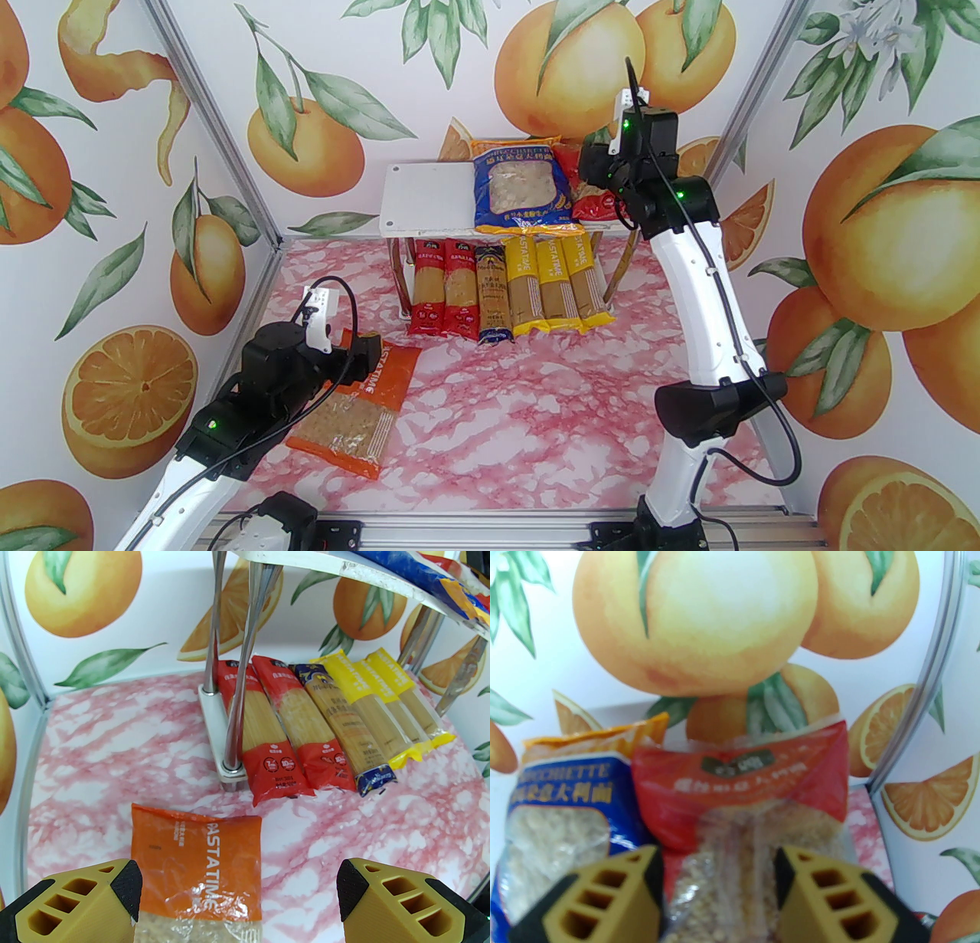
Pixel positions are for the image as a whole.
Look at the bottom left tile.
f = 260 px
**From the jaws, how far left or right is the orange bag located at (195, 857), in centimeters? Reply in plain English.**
To be in line with the orange bag located at (195, 857), the fingertips should slide 4.0 centimeters to the left.

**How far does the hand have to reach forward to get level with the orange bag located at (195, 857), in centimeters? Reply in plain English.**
In the pointing direction, the distance still to close between the jaws and the orange bag located at (195, 857) is 14.2 centimeters.

